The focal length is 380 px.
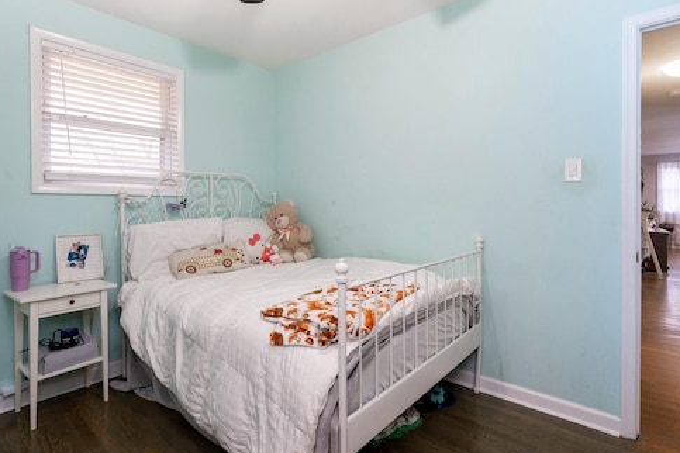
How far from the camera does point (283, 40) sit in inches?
112

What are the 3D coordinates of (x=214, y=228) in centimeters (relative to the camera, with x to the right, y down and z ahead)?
(-93, 1, 275)

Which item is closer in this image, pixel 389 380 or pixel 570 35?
pixel 389 380

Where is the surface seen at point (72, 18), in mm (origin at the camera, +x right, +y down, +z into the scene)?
(-1669, -1295, 2211)

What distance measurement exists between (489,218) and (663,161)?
33.8ft

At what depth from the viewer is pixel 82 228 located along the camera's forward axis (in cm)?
233

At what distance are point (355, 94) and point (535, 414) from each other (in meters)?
2.36

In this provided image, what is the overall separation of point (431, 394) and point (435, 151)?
148 cm

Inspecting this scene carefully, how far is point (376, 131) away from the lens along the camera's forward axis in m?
2.77

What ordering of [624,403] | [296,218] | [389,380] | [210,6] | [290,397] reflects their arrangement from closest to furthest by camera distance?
[290,397], [389,380], [624,403], [210,6], [296,218]

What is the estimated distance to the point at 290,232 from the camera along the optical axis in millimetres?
3009

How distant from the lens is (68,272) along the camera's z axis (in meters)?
2.22

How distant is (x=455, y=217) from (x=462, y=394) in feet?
3.50

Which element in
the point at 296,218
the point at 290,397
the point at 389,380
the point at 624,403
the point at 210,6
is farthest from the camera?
the point at 296,218

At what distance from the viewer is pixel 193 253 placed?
245cm

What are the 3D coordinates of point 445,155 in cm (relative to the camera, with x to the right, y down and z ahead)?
(68, -46, 243)

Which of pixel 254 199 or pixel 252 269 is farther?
pixel 254 199

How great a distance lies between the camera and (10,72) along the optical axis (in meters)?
2.00

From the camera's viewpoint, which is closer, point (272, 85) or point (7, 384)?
point (7, 384)

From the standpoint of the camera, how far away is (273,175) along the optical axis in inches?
139

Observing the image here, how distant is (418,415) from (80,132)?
8.68 ft

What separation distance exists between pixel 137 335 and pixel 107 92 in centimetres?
162

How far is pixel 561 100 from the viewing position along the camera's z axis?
2022 mm
